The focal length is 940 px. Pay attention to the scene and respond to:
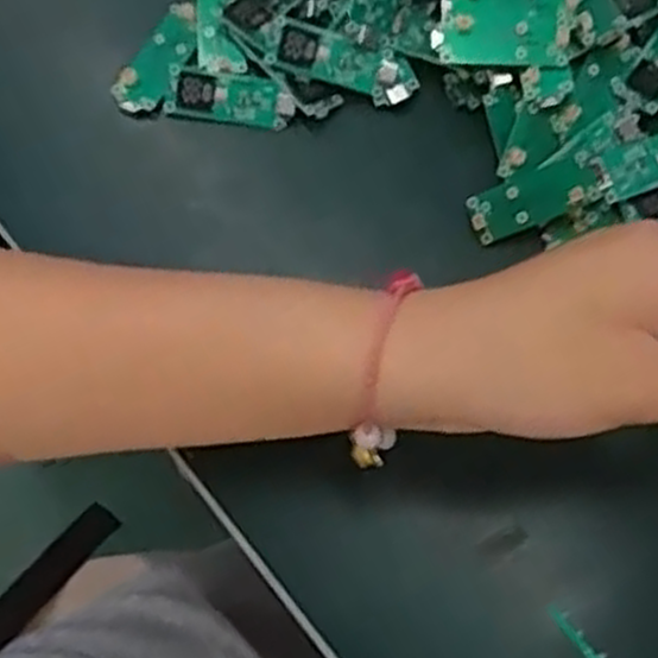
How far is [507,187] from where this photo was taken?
1.170 feet

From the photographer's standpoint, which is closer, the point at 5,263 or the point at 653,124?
the point at 5,263

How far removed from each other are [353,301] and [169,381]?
6.1cm

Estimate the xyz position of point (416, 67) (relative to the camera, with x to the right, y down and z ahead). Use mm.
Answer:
(36, -106, 390)

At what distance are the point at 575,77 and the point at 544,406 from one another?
16.6 cm

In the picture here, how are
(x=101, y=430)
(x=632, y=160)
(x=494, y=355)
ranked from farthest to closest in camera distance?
(x=632, y=160) → (x=101, y=430) → (x=494, y=355)

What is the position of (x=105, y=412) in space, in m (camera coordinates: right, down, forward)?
(-0.069, 0.026, 0.298)

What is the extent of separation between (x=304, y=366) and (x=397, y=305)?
0.03 m

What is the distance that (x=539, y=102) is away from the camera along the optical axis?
36.2 cm

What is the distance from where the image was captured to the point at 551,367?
9.87 inches

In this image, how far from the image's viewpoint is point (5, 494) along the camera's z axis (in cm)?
110.1

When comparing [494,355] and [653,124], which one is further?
[653,124]

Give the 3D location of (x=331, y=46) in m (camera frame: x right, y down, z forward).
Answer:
(0.002, -0.111, 0.383)

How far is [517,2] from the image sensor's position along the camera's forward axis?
1.196 ft

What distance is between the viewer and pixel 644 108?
0.36m

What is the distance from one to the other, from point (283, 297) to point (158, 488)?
2.822ft

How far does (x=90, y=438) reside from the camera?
1.029ft

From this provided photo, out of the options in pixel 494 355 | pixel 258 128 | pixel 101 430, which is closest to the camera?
pixel 494 355

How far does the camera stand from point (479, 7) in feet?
1.20

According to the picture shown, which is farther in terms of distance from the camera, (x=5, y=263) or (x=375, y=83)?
(x=375, y=83)

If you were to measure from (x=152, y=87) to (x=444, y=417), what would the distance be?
202 millimetres

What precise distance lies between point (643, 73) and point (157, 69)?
19.3 cm

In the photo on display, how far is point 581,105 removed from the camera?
1.186ft
